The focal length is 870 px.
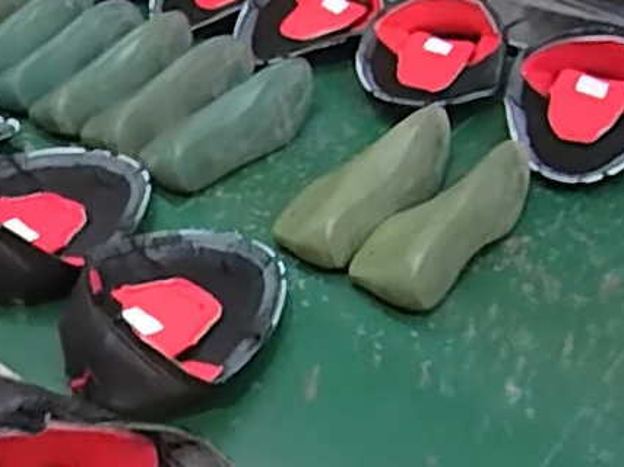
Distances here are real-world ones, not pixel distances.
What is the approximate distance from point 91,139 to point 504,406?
1.883 ft

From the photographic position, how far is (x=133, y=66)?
111.3 centimetres

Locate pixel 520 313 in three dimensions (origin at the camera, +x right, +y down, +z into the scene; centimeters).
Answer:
(19.9, 7.6, 84.2)

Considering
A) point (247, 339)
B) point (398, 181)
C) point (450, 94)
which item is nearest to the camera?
point (247, 339)

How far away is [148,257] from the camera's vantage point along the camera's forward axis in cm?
84.3

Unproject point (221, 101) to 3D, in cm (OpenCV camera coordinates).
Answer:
(-10.8, -15.8, 104.1)

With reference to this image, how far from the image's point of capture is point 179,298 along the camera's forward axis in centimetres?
80.9

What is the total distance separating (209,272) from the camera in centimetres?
85.8

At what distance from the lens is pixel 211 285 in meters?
0.851

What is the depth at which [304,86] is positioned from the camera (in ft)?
3.542

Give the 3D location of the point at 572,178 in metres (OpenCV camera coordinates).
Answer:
(0.285, -0.060, 0.969)

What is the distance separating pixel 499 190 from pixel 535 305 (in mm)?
120

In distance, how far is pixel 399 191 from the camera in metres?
0.920

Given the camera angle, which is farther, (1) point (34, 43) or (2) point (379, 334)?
(1) point (34, 43)

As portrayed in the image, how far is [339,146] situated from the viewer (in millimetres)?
1068

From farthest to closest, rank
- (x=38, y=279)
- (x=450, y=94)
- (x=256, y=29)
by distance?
1. (x=256, y=29)
2. (x=450, y=94)
3. (x=38, y=279)

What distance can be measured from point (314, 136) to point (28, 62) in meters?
0.409

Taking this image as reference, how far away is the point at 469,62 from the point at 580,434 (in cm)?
60.0

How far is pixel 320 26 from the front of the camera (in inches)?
50.54

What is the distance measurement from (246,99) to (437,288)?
34.8 centimetres

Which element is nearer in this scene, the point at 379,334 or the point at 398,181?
the point at 379,334

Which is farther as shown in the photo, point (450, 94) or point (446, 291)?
point (450, 94)

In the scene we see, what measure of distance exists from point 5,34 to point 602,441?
0.930m
